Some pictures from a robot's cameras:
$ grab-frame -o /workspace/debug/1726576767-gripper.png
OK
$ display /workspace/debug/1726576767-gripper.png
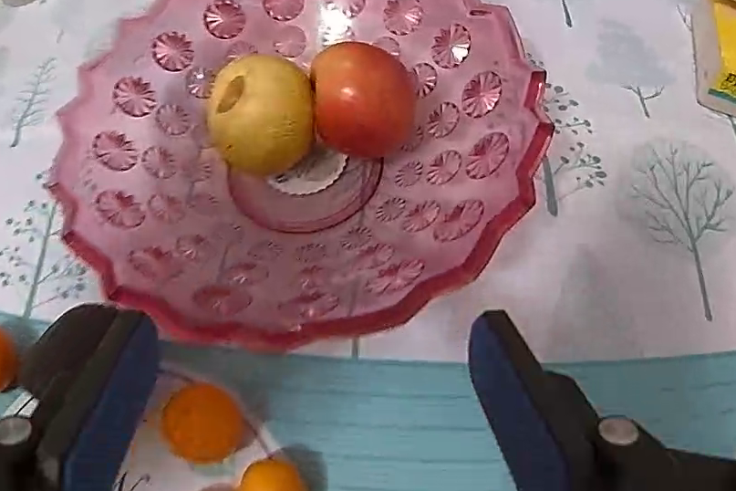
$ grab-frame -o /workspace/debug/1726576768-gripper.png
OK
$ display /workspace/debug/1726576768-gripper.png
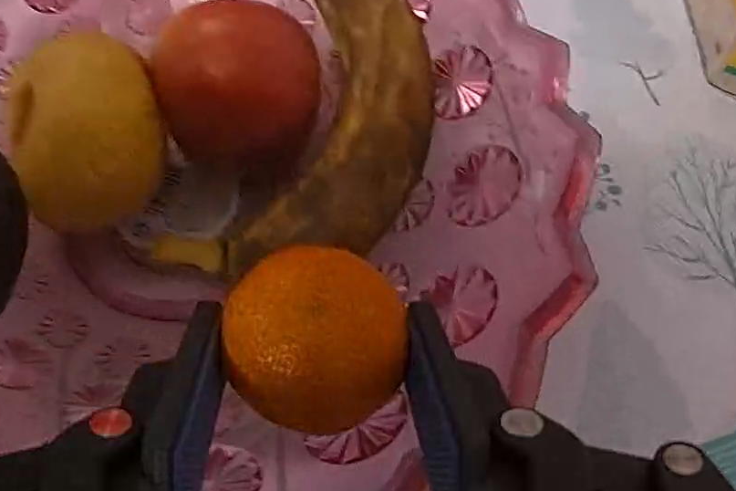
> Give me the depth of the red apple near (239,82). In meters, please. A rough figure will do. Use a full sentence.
Judging by eye, the red apple near (239,82) is 0.17 m from the camera.
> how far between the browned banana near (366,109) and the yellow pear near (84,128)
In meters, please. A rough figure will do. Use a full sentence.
A string stretched from the browned banana near (366,109) to the yellow pear near (84,128) would measure 0.09 m.
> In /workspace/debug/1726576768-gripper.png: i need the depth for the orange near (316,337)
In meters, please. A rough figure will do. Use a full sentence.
From where the picture was taken, the orange near (316,337) is about 0.10 m away.
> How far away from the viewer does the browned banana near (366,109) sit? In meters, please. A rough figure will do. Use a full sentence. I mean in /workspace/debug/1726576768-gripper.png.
The range from the camera to the browned banana near (366,109) is 0.17 m.
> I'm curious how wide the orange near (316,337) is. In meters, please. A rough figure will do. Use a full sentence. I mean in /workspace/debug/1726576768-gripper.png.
The orange near (316,337) measures 0.04 m across.
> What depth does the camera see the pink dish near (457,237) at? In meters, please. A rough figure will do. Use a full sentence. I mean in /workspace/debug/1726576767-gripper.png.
The depth of the pink dish near (457,237) is 0.25 m.
